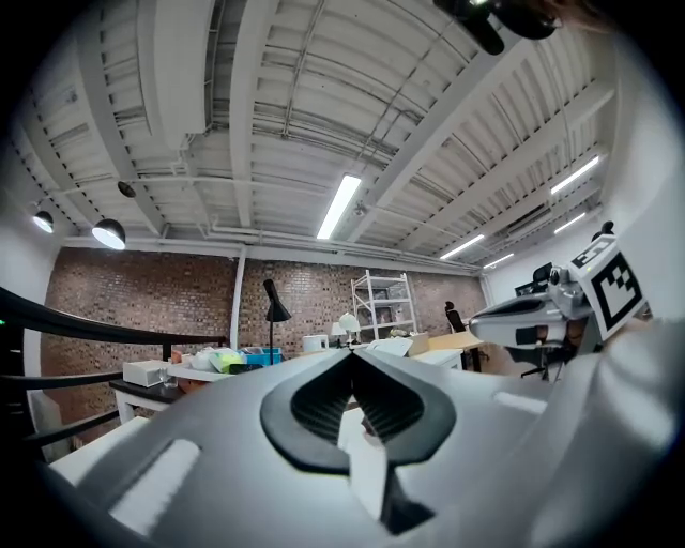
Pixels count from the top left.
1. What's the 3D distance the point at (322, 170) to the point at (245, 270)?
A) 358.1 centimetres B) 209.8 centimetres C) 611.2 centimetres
B
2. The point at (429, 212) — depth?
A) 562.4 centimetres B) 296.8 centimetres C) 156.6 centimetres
B
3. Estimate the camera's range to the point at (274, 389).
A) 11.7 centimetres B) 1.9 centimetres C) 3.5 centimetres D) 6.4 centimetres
D
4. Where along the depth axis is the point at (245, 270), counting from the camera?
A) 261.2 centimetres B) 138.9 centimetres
A
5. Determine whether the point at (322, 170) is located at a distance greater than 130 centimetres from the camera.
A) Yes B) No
A
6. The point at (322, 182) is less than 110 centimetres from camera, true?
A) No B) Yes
A
